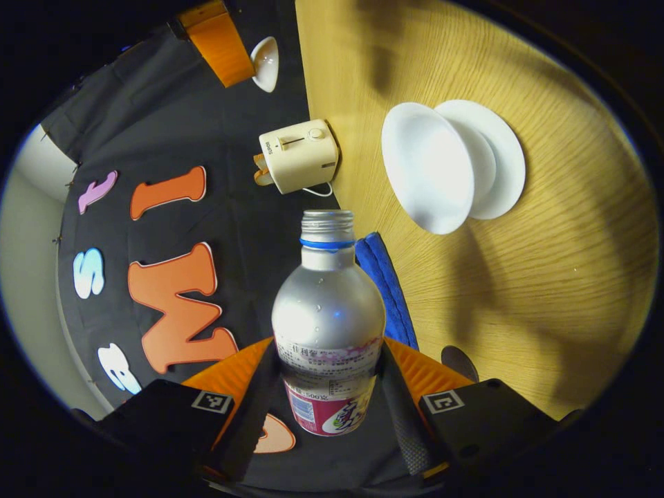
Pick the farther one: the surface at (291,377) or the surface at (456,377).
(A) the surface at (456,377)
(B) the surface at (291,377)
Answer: B
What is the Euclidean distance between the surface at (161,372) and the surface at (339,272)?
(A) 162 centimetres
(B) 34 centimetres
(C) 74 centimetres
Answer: C
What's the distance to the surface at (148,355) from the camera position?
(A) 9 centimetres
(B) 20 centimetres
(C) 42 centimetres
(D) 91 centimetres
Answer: C
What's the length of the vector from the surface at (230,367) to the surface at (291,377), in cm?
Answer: 4 centimetres.
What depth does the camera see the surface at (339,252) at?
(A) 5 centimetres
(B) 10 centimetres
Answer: B
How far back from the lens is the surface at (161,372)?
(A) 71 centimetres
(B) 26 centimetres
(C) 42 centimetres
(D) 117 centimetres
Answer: C
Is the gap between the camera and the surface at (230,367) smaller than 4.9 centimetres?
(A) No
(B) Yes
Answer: A
